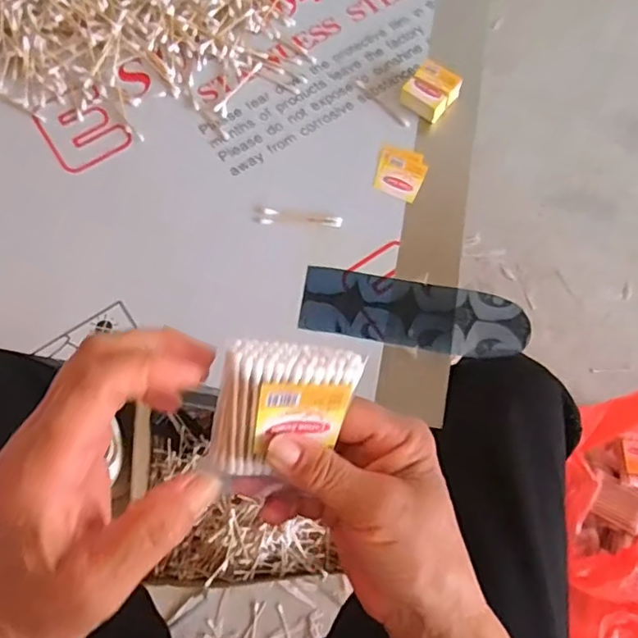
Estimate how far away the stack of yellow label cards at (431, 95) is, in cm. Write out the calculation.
Opposite edges: (446, 68), (414, 113)
Physical size ≈ 5.3 cm
Size in the image = √((446 - 414)² + (113 - 68)²) = 55 px
Focal length ≈ 580 px
Depth = focal length · physical size / size in the image = 580 · 5.3 / 55 = 55.9 cm
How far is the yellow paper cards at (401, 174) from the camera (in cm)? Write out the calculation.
Opposite edges: (377, 160), (424, 179)
Physical size ≈ 4.8 cm
Size in the image = √((424 - 377)² + (179 - 160)²) = 51 px
Depth = focal length · physical size / size in the image = 580 · 4.8 / 51 = 54.6 cm
